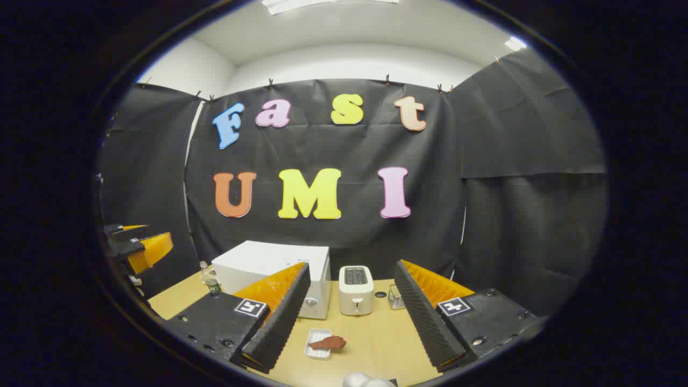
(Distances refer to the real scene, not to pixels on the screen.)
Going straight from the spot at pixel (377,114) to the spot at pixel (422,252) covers 0.977 meters.
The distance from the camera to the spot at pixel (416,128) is 0.904 meters.
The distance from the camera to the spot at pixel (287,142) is 0.913 meters.
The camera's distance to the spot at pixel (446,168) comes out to 0.878 meters.
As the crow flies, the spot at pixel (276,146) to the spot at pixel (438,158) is 0.962 meters.
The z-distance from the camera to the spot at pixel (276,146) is 0.908 meters.
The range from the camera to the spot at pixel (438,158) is 0.885 meters.
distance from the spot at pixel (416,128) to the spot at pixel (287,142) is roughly 0.777 meters
